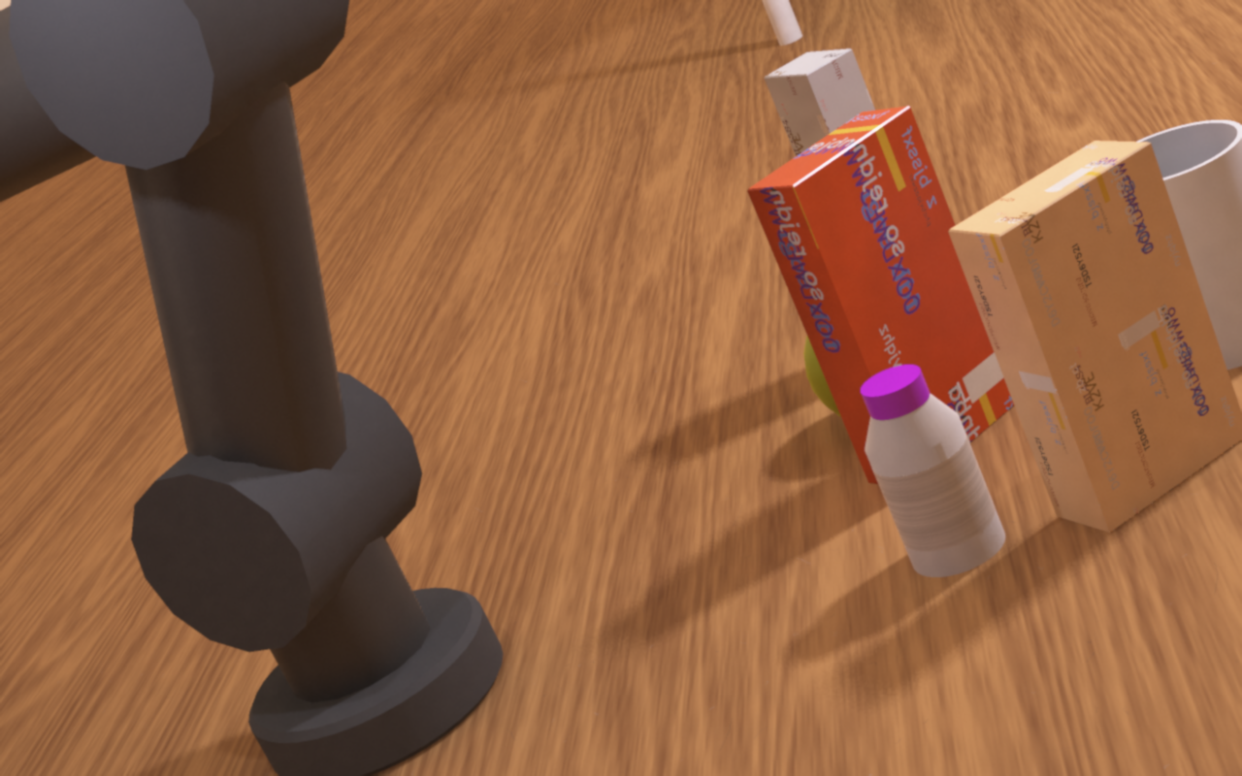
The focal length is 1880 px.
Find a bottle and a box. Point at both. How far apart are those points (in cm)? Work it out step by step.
Bottle: at (929, 475), depth ≈ 88.2 cm
Box: at (879, 271), depth ≈ 97.9 cm
Gap in the image plane ≈ 10.2 cm
Depth gap = 97.9 - 88.2 = 9.7 cm
Straight-line distance = √(gap in the image plane² + depth gap²) = √(10.2² + 9.7²) = 14.1 cm
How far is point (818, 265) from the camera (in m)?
0.961
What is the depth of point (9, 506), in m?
1.737
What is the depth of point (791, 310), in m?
1.336
